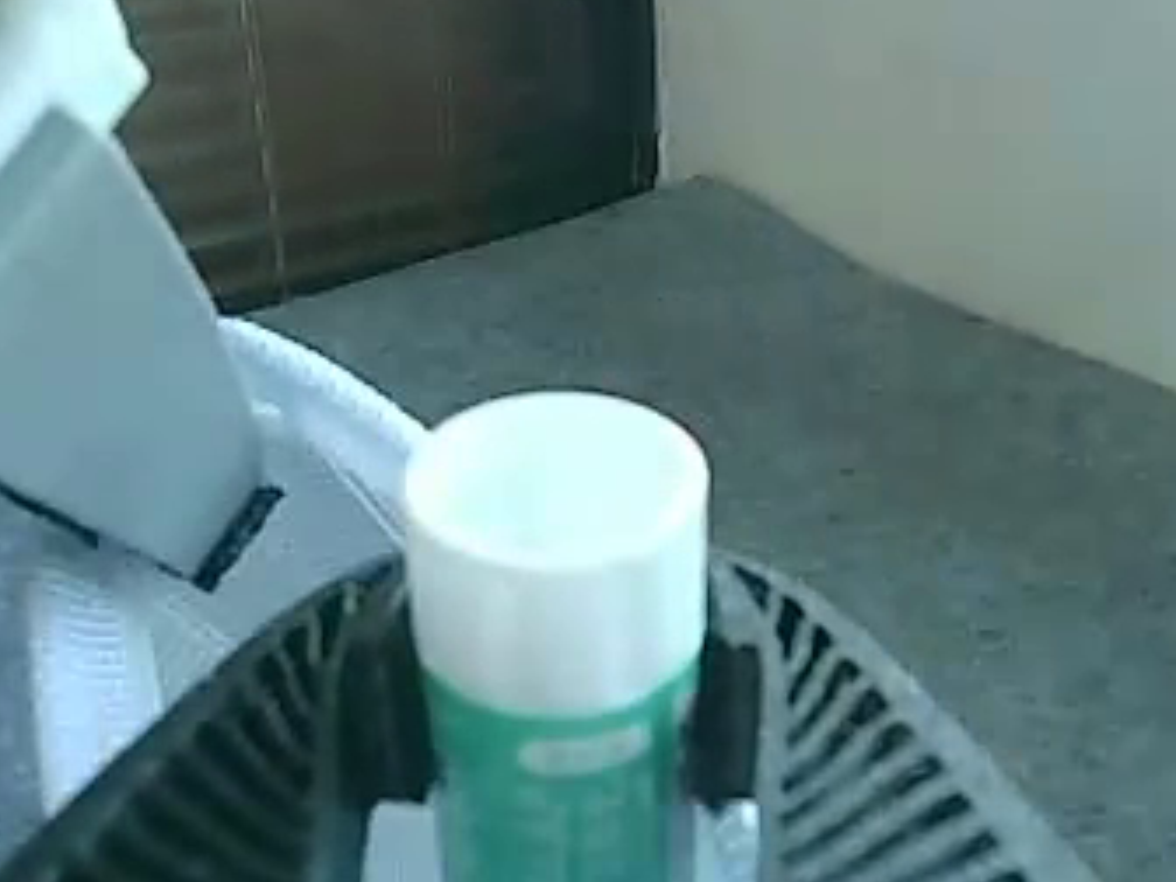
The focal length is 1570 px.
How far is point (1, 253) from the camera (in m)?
0.15
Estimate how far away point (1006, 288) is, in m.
0.74
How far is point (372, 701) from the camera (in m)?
0.11
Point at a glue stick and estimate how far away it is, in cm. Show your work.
Position in the image: (551, 806)
Opposite edges: (439, 766), (684, 766)
Apparent span = 684 − 439 = 245 px
Actual span ≈ 1.8 cm
Depth = focal length × actual span / apparent span = 1570 × 1.8 / 245 = 11.5 cm
